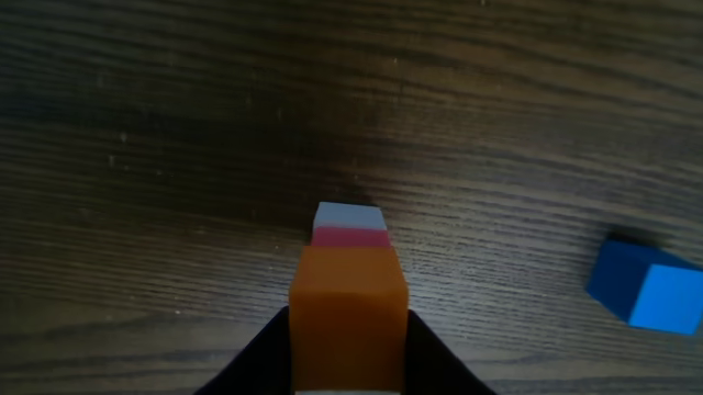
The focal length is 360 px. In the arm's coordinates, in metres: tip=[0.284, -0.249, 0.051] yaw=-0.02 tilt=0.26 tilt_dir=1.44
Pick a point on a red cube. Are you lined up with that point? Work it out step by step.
Red cube: at (352, 237)
Going straight down, the gripper lands at: (345, 329)
Offset right in the picture ~ 0.003 m
Offset up in the picture ~ 0.019 m
Picture right, in the arm's axes = (cos(yaw), sin(yaw)) = (cos(-0.02), sin(-0.02)) = (1.000, -0.020)
Picture up, in the arm's axes = (-sin(yaw), cos(yaw)) = (0.020, 1.000)
Move = offset right * picture right + offset up * picture up = 0.003 * (1.000, -0.020) + 0.019 * (0.020, 1.000) = (0.003, 0.019) m
Target = tip + move = (0.284, -0.249) + (0.003, 0.019) = (0.287, -0.230) m
Length of the move = sqrt(0.003**2 + 0.019**2) = 0.019 m
Lined up (within 0.02 m)? 0.019 < 0.02, so yes
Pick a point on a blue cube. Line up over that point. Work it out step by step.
Blue cube: at (648, 288)
Going straight down, the gripper lands at: (345, 329)
Offset right in the picture ~ 0.114 m
Offset up in the picture ~ -0.001 m
Picture right, in the arm's axes = (cos(yaw), sin(yaw)) = (cos(-0.02), sin(-0.02)) = (1.000, -0.020)
Picture up, in the arm's axes = (-sin(yaw), cos(yaw)) = (0.020, 1.000)
Move = offset right * picture right + offset up * picture up = 0.114 * (1.000, -0.020) + (-0.001) * (0.020, 1.000) = (0.114, -0.003) m
Target = tip + move = (0.284, -0.249) + (0.114, -0.003) = (0.398, -0.252) m
Length of the move = sqrt(0.114**2 + (-0.003)**2) = 0.114 m
Lined up to begin with (within 0.02 m)? 0.114 >= 0.02, so no
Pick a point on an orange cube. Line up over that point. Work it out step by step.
Orange cube: at (348, 313)
Going straight down, the gripper lands at: (345, 329)
Offset right in the picture ~ 0.001 m
Offset up in the picture ~ 0.013 m
Picture right, in the arm's axes = (cos(yaw), sin(yaw)) = (cos(-0.02), sin(-0.02)) = (1.000, -0.020)
Picture up, in the arm's axes = (-sin(yaw), cos(yaw)) = (0.020, 1.000)
Move = offset right * picture right + offset up * picture up = 0.001 * (1.000, -0.020) + 0.013 * (0.020, 1.000) = (0.001, 0.013) m
Target = tip + move = (0.284, -0.249) + (0.001, 0.013) = (0.285, -0.236) m
Length of the move = sqrt(0.001**2 + 0.013**2) = 0.013 m
Lined up to begin with (within 0.02 m)? 0.013 < 0.02, so yes
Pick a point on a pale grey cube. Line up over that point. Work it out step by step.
Pale grey cube: at (352, 215)
Going straight down, the gripper lands at: (345, 329)
Offset right in the picture ~ 0.003 m
Offset up in the picture ~ 0.021 m
Picture right, in the arm's axes = (cos(yaw), sin(yaw)) = (cos(-0.02), sin(-0.02)) = (1.000, -0.020)
Picture up, in the arm's axes = (-sin(yaw), cos(yaw)) = (0.020, 1.000)
Move = offset right * picture right + offset up * picture up = 0.003 * (1.000, -0.020) + 0.021 * (0.020, 1.000) = (0.003, 0.021) m
Target = tip + move = (0.284, -0.249) + (0.003, 0.021) = (0.287, -0.228) m
Length of the move = sqrt(0.003**2 + 0.021**2) = 0.021 m
Lined up to begin with (within 0.02 m)? 0.021 >= 0.02, so no
